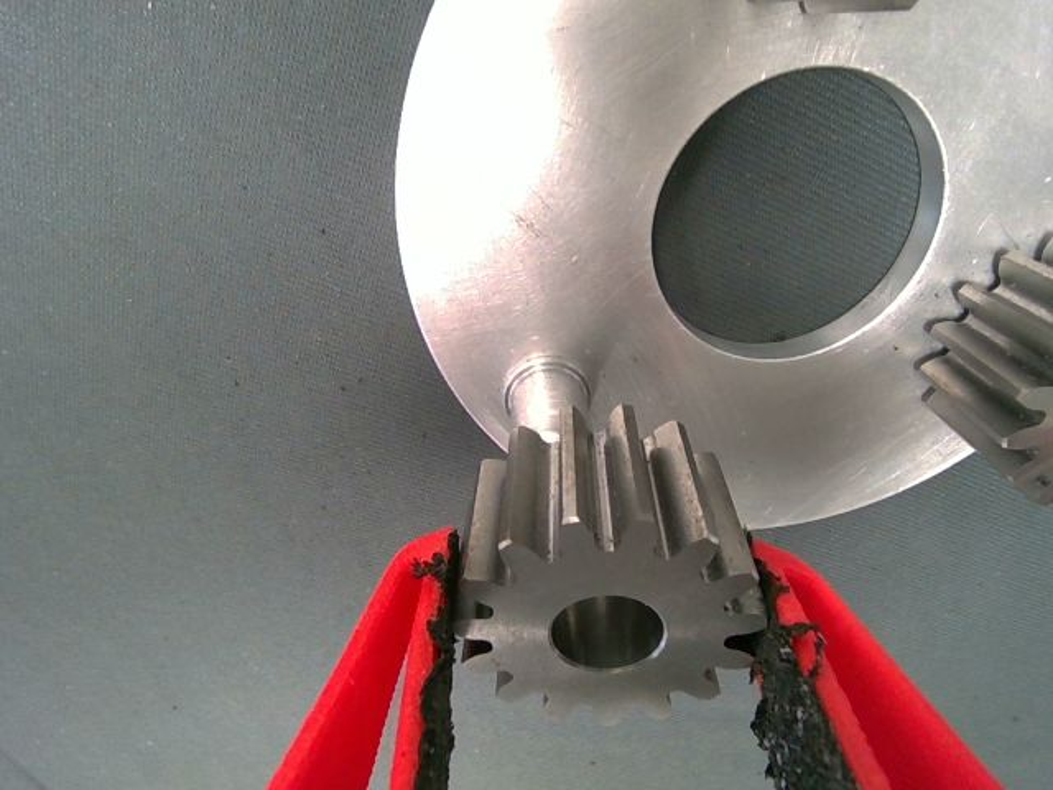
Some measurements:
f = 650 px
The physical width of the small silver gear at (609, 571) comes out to 36 millimeters.
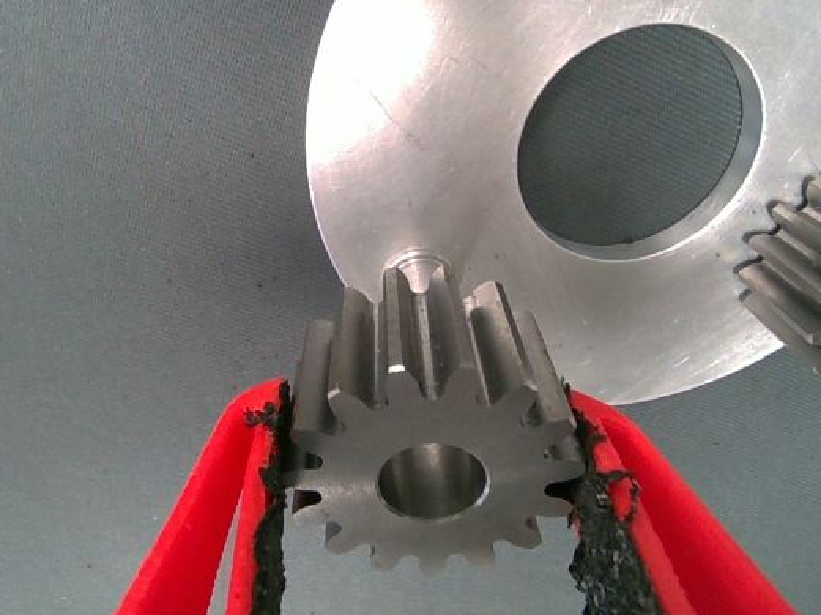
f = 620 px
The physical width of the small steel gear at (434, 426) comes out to 36 millimeters.
